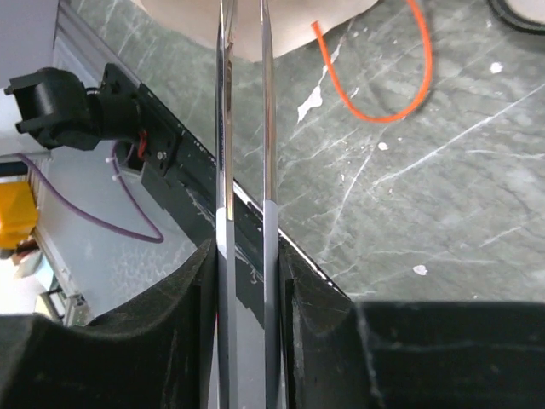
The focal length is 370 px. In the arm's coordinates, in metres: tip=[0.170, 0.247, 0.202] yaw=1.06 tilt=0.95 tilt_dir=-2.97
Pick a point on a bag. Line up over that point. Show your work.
Bag: at (290, 25)
Where the gripper would land: (421, 191)
Gap right in the picture ≈ -0.116 m
Gap up in the picture ≈ 0.139 m
Picture right, in the arm's axes = (cos(yaw), sin(yaw)) = (cos(1.06), sin(1.06)) = (0.489, 0.872)
Picture up, in the arm's axes = (-sin(yaw), cos(yaw)) = (-0.872, 0.489)
Move = gap right × picture right + gap up × picture up = -0.116 × (0.489, 0.872) + 0.139 × (-0.872, 0.489) = (-0.178, -0.033) m
New position = tip + move = (0.170, 0.247) + (-0.178, -0.033) = (-0.008, 0.214) m
Length of the move = √((-0.178)² + (-0.033)²) = 0.181 m
Already lined up (within 0.02 m)? 0.181 ≥ 0.02, so no
